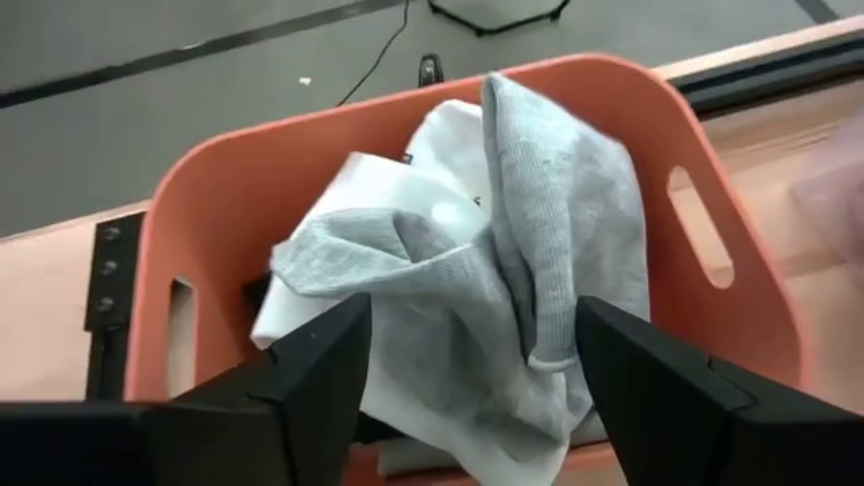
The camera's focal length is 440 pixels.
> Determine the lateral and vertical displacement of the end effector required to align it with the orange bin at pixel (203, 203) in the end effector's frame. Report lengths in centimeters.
10.3 cm to the left / 1.2 cm up
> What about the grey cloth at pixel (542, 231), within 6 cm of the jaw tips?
Yes
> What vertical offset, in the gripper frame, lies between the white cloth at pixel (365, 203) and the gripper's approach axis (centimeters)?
1.7 cm up
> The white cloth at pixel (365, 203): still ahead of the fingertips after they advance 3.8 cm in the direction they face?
Yes
